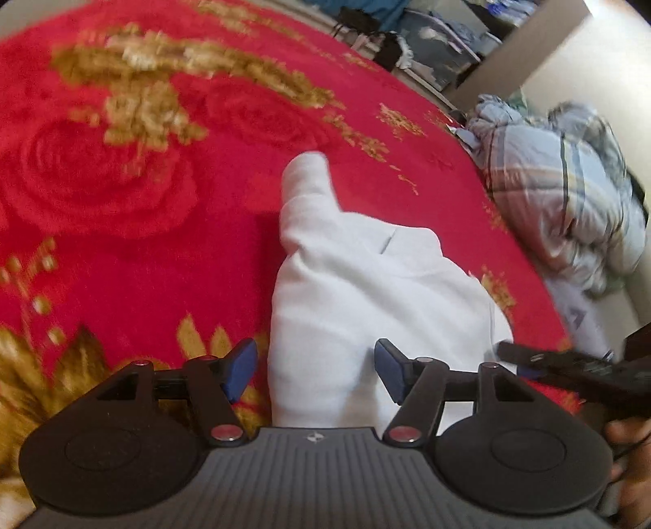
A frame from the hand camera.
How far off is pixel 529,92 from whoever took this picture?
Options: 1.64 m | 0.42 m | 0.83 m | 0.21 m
1.64 m

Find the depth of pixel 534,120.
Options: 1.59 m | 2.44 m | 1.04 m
1.04 m

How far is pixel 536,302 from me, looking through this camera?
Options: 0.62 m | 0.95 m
0.62 m

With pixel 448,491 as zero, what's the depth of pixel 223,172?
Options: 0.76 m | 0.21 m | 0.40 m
0.21 m

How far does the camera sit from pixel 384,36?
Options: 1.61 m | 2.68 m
1.61 m

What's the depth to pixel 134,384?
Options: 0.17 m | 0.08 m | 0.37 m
0.08 m

